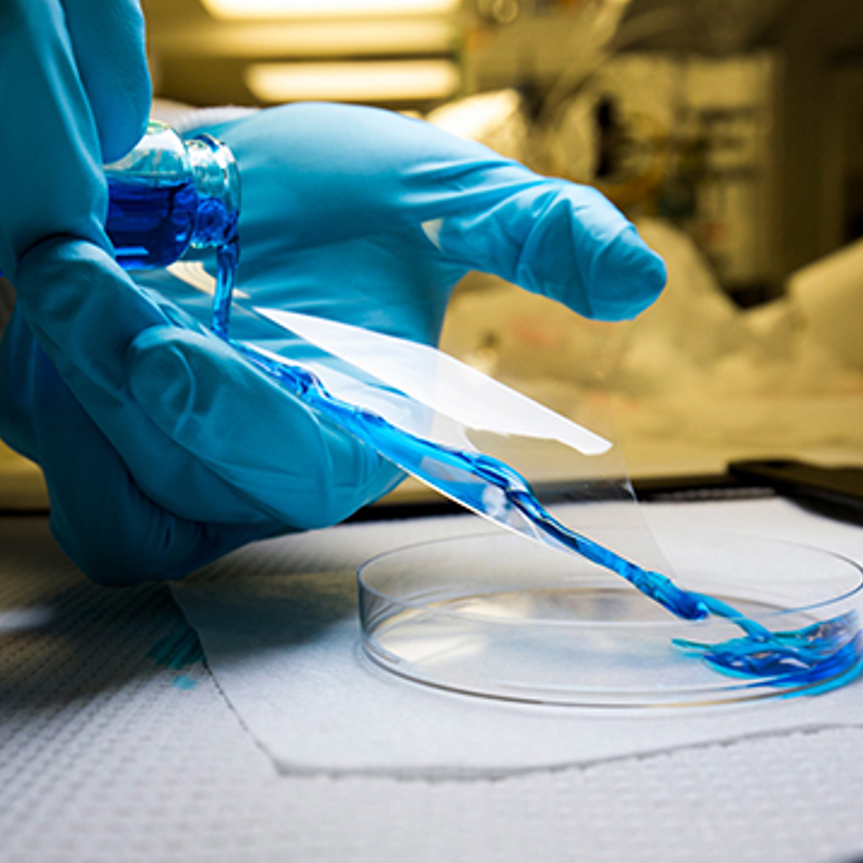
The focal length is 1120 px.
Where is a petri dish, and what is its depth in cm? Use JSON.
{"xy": [611, 625], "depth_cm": 17.7}
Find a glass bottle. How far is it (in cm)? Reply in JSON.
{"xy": [136, 203], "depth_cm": 20.9}
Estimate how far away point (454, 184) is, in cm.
24.9
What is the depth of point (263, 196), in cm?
25.4
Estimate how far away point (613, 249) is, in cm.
22.8
